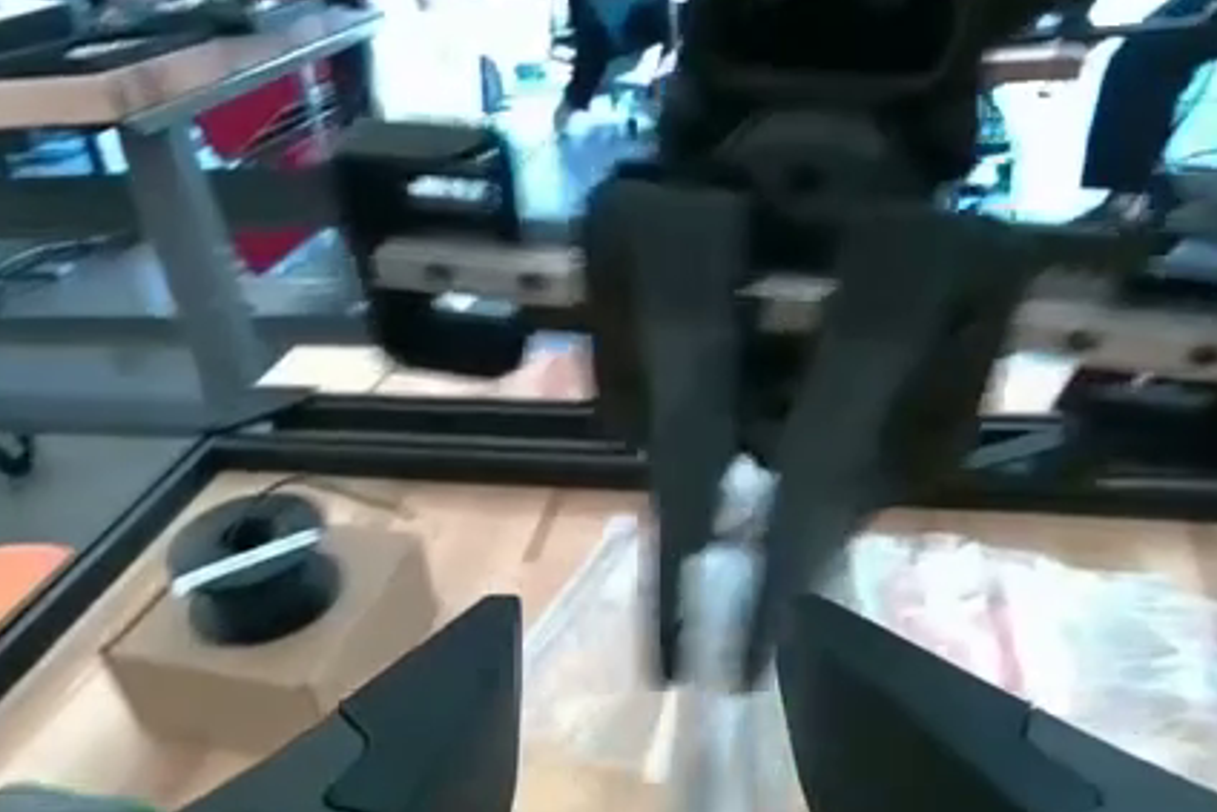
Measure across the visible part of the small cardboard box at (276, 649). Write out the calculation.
True span ~ 14.4 cm
Endpoints: (131, 708), (432, 588)
Span in pixels = sqrt((432 - 131)**2 + (708 - 588)**2) = 324 px
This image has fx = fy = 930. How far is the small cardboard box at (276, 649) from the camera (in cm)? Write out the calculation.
Depth = focal length * true span / span in pixels = 930 * 14.4 / 324 = 41.3 cm
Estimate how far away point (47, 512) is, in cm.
220.6
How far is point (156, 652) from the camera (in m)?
0.393
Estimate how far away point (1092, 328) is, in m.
0.164
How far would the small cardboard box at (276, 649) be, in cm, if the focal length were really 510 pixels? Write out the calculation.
Depth = focal length * true span / span in pixels = 510 * 14.4 / 324 = 22.7 cm
